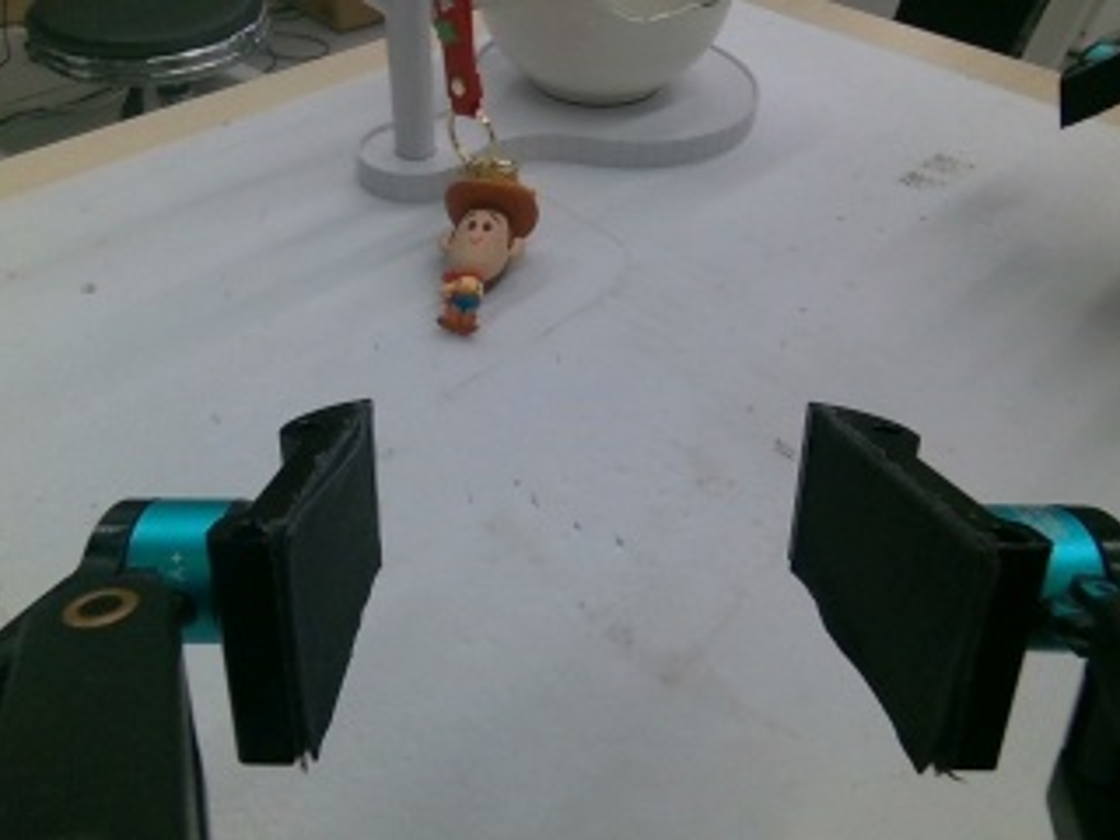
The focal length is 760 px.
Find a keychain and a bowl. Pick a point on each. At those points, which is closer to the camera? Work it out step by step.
Keychain: at (477, 246), depth ~ 30.8 cm
Bowl: at (603, 43), depth ~ 36.8 cm
Compare the depths: 30.8 < 36.8
Closer: keychain
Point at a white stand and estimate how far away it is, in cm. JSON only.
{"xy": [596, 134], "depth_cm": 39.2}
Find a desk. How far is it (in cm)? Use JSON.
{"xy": [33, 383], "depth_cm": 27.5}
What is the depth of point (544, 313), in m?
0.31
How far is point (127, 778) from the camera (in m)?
0.05
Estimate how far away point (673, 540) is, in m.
0.24
